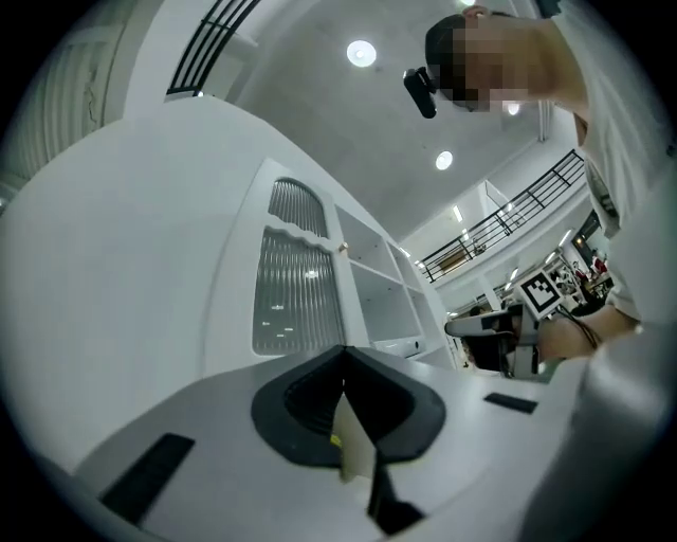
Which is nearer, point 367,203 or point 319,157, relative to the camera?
point 319,157

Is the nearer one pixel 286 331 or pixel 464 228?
pixel 286 331

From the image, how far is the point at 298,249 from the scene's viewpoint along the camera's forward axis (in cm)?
35.1

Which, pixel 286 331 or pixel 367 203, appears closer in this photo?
pixel 286 331

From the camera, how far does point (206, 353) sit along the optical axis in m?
0.140

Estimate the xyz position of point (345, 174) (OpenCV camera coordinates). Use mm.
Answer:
(180, -2794, 4290)

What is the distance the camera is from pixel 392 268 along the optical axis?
77.4 cm

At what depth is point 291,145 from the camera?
148.5cm

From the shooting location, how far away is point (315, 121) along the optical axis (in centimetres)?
308.0

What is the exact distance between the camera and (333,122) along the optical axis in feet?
10.314

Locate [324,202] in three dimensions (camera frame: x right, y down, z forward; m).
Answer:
(-0.054, -0.238, 0.547)

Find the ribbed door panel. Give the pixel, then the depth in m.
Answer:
(288, 303), 0.266 m

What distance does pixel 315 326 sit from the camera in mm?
279

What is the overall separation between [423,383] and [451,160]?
554.8cm

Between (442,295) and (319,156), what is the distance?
5.205 m

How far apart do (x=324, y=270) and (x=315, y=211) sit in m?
0.227

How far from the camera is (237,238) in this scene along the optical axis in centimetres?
24.7

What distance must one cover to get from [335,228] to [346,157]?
4.526 m
